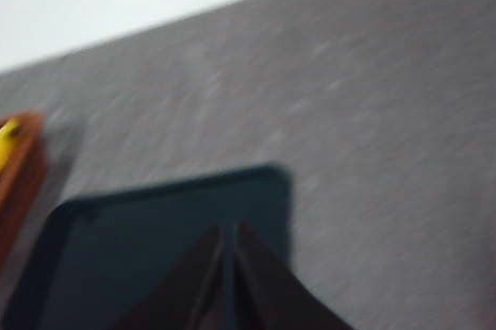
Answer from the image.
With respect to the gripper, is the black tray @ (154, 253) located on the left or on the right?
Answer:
left
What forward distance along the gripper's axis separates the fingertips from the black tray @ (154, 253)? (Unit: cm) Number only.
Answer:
25.8
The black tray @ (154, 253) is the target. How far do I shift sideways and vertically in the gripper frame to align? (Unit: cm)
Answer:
6.4 to the left; 19.5 down
